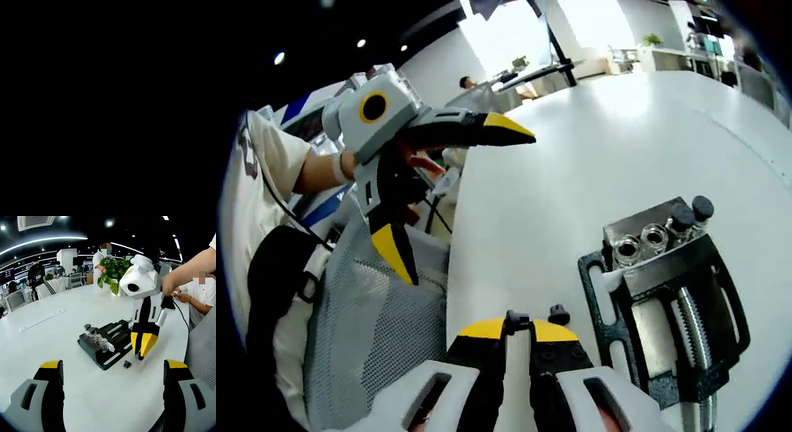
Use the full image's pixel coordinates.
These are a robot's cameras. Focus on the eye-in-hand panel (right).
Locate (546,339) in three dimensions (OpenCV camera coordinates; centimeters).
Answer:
(1.6, 5.4, 8.1)

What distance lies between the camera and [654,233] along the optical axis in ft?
0.35

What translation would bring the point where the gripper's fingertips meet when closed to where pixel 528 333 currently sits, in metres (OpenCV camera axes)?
(0.009, 0.035, 0.031)

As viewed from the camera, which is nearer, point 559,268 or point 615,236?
point 615,236

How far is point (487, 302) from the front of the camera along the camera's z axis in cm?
19.7

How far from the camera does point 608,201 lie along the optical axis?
20.2 centimetres

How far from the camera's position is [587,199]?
0.22m

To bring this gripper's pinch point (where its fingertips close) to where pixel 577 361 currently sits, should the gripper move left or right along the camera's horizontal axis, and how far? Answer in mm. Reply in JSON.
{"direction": "right", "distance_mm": 21}

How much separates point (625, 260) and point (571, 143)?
0.27m

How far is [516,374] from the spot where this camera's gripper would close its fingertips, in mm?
70

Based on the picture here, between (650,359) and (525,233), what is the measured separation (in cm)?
19.0

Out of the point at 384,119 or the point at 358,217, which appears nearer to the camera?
the point at 384,119

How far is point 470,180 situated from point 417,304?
263mm

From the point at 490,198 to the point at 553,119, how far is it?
0.923 feet

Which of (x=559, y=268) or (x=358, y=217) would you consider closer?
(x=559, y=268)

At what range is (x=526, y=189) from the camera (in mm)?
284

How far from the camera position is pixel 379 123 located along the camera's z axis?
0.12 meters

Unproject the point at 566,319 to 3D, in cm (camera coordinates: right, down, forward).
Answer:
(4.3, 7.5, 14.1)

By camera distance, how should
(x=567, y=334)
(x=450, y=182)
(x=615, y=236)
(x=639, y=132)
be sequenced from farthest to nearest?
(x=450, y=182), (x=639, y=132), (x=615, y=236), (x=567, y=334)

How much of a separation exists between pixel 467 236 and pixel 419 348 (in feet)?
0.59

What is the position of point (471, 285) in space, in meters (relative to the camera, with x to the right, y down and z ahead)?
(-0.050, 0.068, 0.221)

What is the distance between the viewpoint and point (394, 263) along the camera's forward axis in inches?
4.45

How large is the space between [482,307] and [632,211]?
19.4 cm

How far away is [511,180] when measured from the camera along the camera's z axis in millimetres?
318

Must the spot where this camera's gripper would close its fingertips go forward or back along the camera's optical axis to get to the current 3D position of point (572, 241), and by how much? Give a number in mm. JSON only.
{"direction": "forward", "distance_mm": 71}

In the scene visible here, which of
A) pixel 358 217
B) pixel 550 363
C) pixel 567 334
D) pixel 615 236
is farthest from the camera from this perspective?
pixel 358 217

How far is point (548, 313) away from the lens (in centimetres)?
16.1
